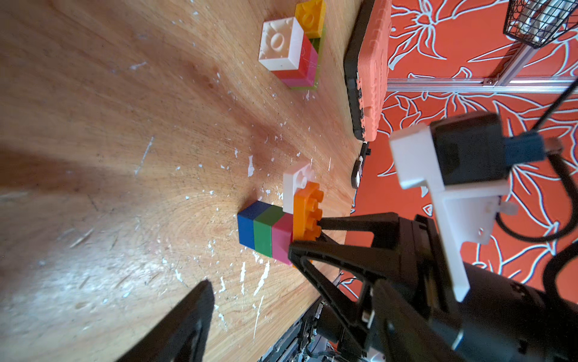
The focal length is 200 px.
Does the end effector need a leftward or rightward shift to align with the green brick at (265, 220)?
left

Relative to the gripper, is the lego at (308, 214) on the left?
No

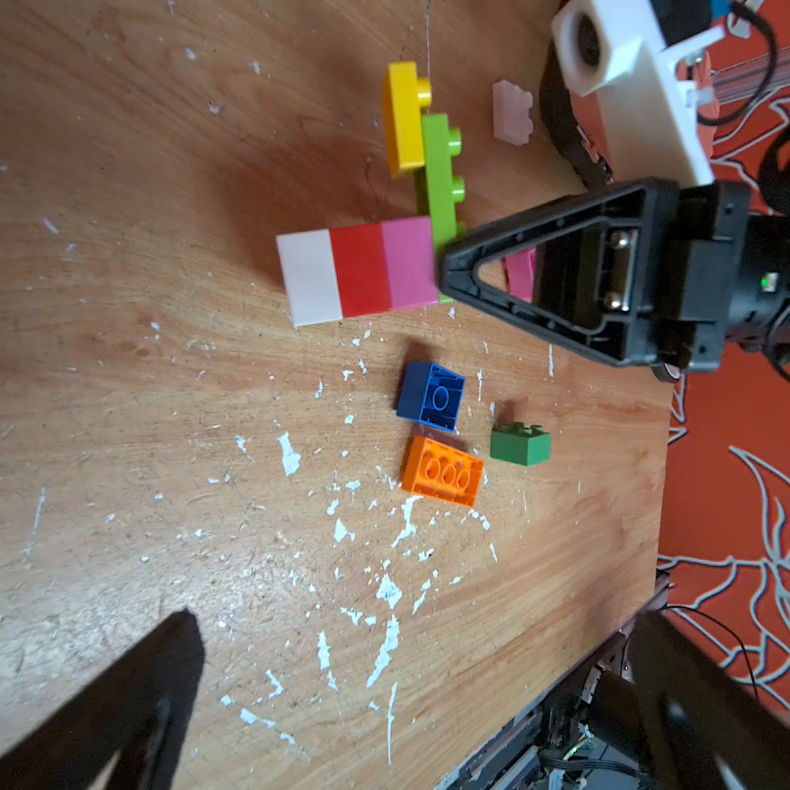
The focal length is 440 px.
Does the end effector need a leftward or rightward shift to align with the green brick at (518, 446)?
right

